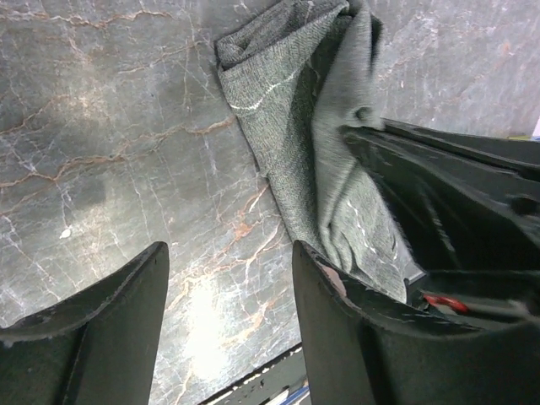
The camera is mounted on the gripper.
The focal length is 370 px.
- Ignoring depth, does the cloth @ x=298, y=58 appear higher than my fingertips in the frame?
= yes
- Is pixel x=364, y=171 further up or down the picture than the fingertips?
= up
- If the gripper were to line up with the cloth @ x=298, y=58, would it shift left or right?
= right
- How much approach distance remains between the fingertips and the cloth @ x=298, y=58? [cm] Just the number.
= 8.6
